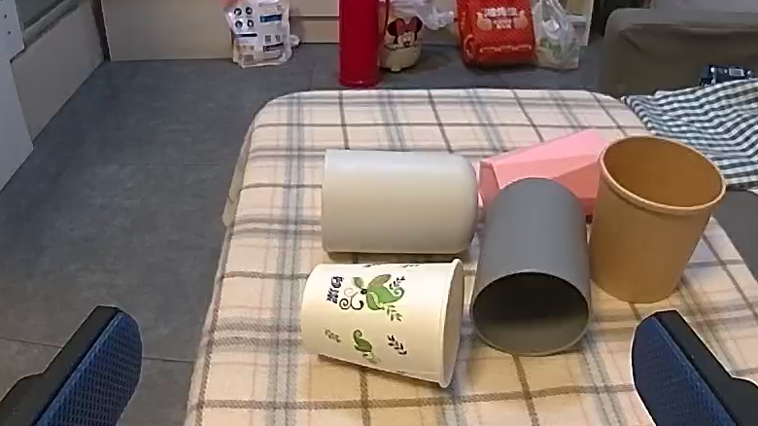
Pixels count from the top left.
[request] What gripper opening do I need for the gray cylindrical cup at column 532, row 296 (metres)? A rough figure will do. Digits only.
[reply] 0.07
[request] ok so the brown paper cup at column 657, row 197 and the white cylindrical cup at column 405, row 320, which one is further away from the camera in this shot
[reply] brown paper cup
